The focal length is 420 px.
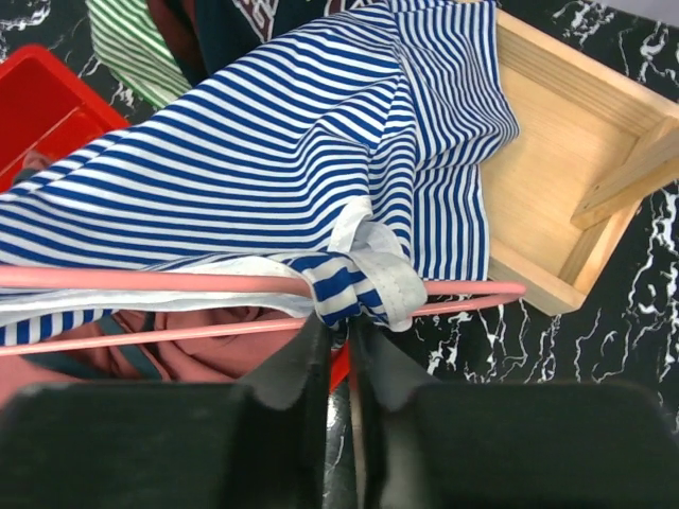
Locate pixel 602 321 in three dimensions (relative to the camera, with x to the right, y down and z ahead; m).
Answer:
(0.256, 0.062, 0.407)

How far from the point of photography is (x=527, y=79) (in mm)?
463

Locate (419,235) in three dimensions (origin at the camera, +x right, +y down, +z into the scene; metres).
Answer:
(0.066, -0.020, 0.362)

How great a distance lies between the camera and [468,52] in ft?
1.25

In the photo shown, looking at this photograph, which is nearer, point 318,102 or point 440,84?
point 318,102

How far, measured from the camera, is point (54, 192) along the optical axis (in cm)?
21.9

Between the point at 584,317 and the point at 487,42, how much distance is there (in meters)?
0.29

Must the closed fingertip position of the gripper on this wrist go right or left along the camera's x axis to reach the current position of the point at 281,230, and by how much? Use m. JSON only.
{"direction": "left", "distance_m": 0.035}

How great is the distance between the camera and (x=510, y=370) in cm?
39.8

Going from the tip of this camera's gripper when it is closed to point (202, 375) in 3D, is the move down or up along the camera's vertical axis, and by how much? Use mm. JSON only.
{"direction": "down", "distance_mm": 61}

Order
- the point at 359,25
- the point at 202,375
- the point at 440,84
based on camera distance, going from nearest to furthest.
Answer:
the point at 202,375 < the point at 359,25 < the point at 440,84

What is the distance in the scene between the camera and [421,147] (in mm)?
330

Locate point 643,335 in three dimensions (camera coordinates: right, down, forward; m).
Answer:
(0.295, 0.075, 0.404)

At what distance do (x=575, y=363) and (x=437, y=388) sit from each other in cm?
42.8

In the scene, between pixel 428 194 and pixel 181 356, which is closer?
pixel 181 356

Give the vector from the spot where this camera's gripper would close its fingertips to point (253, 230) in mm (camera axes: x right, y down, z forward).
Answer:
(-51, -36, 95)

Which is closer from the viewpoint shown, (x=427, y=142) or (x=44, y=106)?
(x=427, y=142)

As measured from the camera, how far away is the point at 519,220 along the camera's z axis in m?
0.43

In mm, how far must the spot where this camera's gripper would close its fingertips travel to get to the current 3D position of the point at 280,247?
99

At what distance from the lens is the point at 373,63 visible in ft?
1.01

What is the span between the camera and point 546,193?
17.04 inches

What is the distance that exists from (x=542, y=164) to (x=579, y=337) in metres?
0.18

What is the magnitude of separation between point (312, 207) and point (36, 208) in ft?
0.47

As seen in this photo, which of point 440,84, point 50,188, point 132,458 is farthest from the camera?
point 440,84

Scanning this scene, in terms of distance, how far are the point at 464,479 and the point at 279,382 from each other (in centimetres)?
5.0

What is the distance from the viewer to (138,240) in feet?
0.74

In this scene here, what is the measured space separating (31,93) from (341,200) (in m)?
0.39
